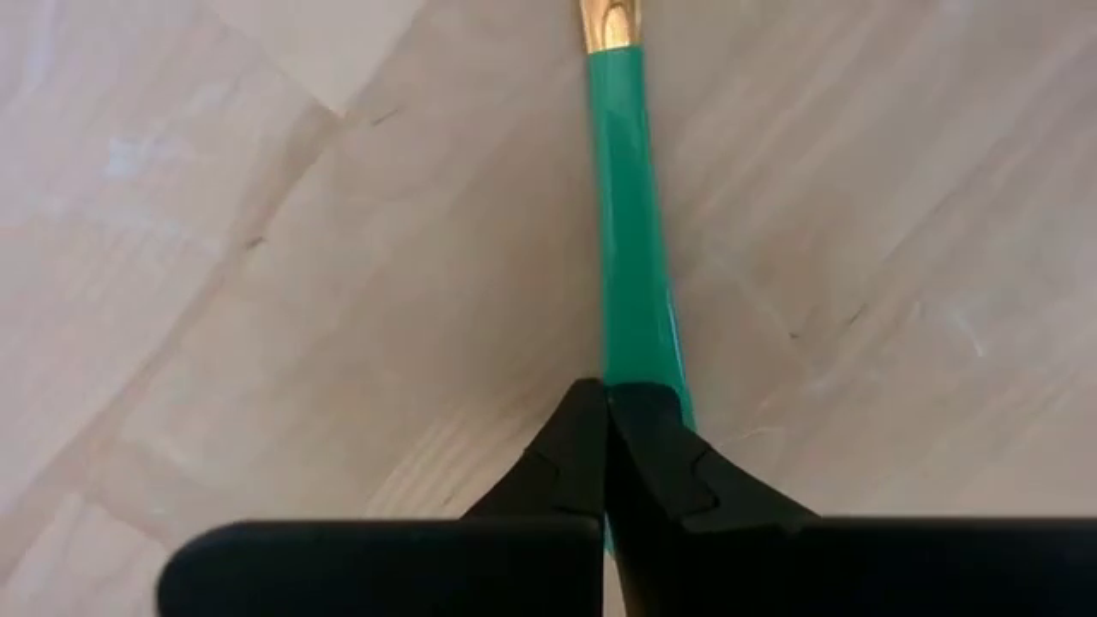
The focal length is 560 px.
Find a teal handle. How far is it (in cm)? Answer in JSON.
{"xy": [638, 293], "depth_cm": 9.4}
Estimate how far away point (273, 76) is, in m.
0.09
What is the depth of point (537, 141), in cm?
8.9
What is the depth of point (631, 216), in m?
0.09
